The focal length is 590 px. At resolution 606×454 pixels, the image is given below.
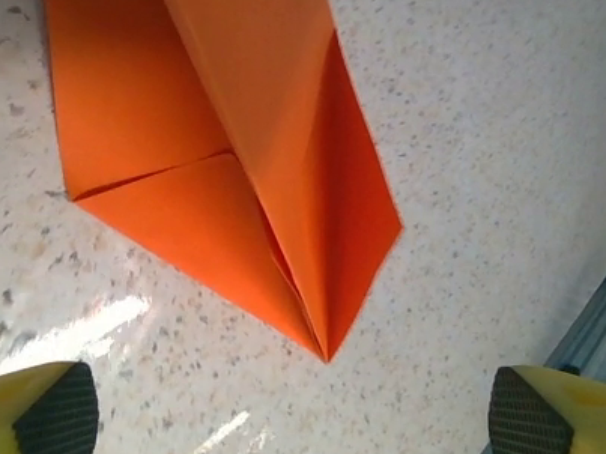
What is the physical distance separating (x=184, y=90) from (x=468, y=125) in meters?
0.181

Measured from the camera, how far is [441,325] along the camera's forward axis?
1.027 ft

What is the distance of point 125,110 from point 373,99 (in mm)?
113

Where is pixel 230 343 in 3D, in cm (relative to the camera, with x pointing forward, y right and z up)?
(19.5, -2.4, -3.8)

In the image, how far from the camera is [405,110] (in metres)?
0.249

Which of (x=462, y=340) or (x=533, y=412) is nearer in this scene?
(x=533, y=412)

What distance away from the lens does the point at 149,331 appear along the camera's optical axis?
0.169 meters

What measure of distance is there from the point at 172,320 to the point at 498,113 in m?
0.226

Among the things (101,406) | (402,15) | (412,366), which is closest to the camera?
(101,406)

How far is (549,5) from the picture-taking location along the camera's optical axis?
1.147 feet

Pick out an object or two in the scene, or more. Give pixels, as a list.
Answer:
- paper [197,74]

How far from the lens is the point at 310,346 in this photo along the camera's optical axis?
0.224 meters

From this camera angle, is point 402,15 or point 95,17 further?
point 402,15

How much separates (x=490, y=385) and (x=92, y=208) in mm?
312

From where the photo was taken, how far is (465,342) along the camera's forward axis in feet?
1.117

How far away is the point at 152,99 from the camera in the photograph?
15.2 centimetres

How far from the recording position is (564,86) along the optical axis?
395 millimetres

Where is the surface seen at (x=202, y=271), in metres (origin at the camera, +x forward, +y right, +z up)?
(0.177, -0.030, -0.013)
